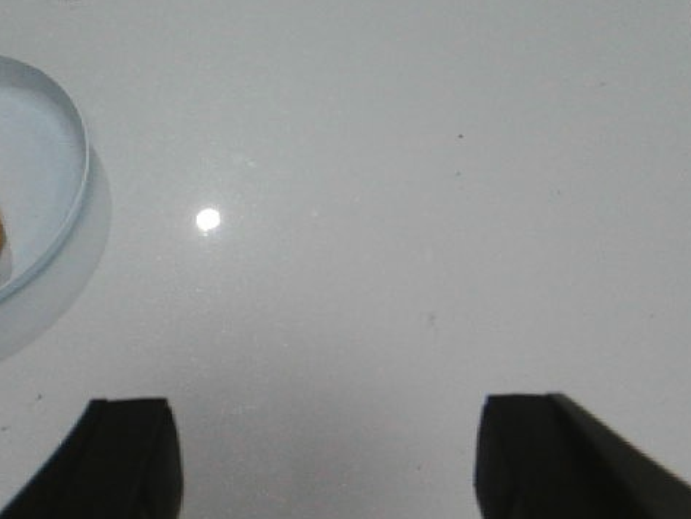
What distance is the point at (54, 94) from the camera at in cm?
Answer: About 43.2 cm.
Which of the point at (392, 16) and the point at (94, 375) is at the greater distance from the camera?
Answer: The point at (392, 16).
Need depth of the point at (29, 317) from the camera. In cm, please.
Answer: About 37.0 cm.
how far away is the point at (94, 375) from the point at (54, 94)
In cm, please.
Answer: About 18.4 cm.
